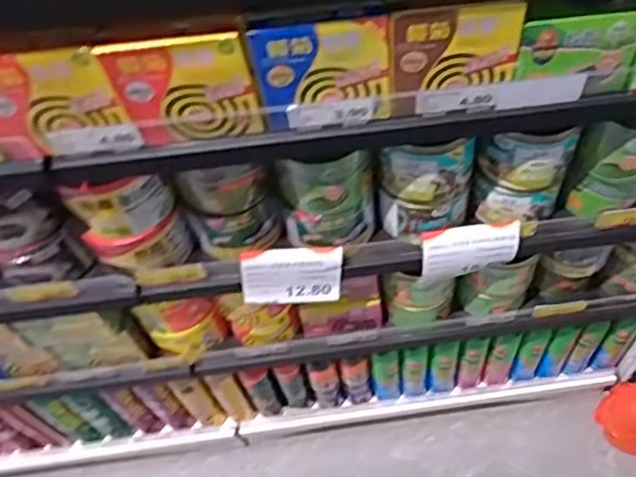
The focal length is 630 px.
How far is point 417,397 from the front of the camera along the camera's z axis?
1460 mm

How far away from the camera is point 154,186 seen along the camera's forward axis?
0.87 m

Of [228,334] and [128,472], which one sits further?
[128,472]

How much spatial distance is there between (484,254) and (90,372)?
2.417 feet

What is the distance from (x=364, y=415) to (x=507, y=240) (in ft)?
2.47

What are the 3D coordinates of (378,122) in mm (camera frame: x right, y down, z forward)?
(71, -130, 722)

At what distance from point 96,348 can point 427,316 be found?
57.0 cm

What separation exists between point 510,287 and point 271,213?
0.45 metres

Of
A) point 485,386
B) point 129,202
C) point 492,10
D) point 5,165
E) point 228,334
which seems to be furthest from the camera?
point 485,386

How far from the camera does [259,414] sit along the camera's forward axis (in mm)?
1456

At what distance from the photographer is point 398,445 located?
154.6 cm

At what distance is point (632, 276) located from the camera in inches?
43.39

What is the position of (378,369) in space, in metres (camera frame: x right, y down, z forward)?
(0.131, 0.279, 1.328)

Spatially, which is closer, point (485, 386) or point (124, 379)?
point (124, 379)

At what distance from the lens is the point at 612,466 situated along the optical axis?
144.6 centimetres

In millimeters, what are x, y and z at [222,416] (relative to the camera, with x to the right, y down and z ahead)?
(-210, 404, 1454)

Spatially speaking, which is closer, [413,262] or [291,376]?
[413,262]

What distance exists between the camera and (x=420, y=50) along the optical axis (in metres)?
0.64

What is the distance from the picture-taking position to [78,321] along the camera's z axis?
3.349 feet

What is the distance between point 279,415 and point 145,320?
1.653 feet

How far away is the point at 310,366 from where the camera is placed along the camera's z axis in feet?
4.21

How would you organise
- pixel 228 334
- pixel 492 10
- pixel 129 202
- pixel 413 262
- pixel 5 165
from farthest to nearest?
pixel 228 334 > pixel 413 262 > pixel 129 202 > pixel 5 165 > pixel 492 10

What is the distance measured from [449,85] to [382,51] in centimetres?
8.9
